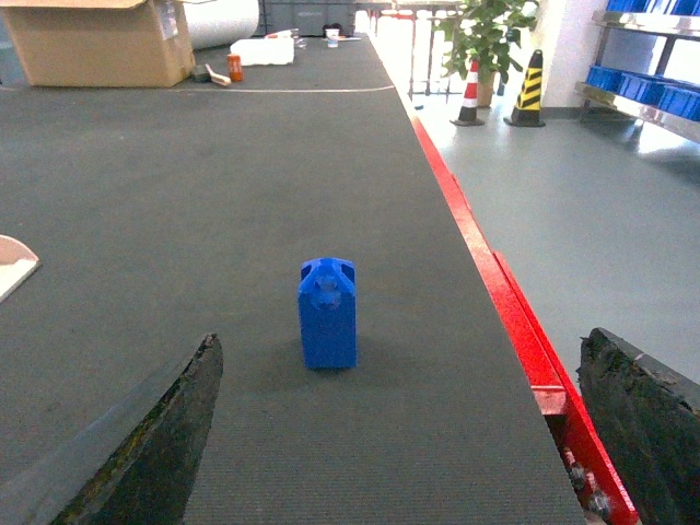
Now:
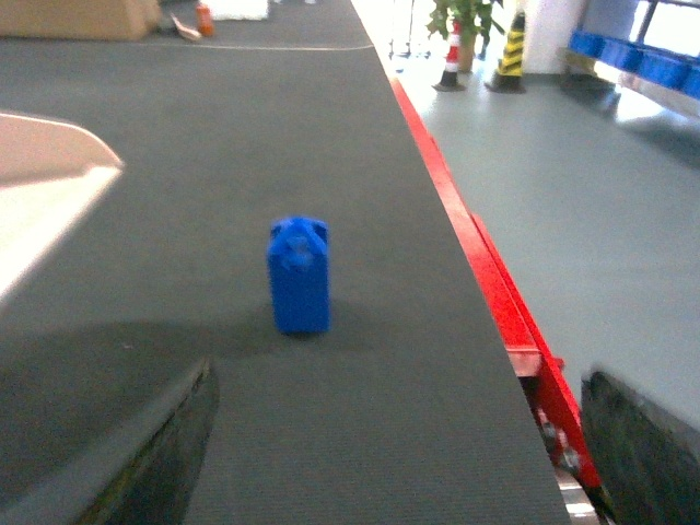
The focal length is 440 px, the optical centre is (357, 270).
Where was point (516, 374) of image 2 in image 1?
[542, 412]
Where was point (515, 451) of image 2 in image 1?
[542, 490]
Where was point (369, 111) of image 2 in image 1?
[391, 150]
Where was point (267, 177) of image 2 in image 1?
[294, 216]
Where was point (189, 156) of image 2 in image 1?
[220, 196]
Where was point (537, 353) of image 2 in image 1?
[562, 391]
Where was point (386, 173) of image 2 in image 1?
[409, 211]
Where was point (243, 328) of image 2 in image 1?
[272, 363]
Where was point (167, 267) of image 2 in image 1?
[200, 303]
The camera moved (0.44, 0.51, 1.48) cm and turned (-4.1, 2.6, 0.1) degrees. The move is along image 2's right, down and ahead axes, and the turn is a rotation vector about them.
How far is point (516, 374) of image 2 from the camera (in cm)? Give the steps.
In image 1: (542, 412)
Lens distortion: small
Corrected for the turn = (542, 412) rotated by (4.1, -2.6, -0.1) degrees = (516, 376)
Disparity in y = 376 - 374 = 2 px, too small to triangulate
Estimated depth: about 33.3 cm
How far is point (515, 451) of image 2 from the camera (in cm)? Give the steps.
In image 1: (542, 490)
Lens distortion: small
Corrected for the turn = (542, 490) rotated by (4.1, -2.6, -0.1) degrees = (514, 448)
Disparity in y = 448 - 451 = -3 px, too small to triangulate
Estimated depth: about 28.5 cm
